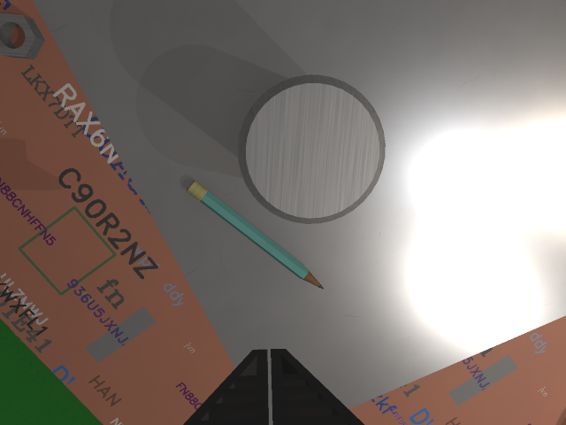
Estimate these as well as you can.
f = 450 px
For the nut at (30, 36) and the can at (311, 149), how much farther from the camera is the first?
approx. 7.2 centimetres
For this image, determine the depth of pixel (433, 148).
approx. 33.3 centimetres
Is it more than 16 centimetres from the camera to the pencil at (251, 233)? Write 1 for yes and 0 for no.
1
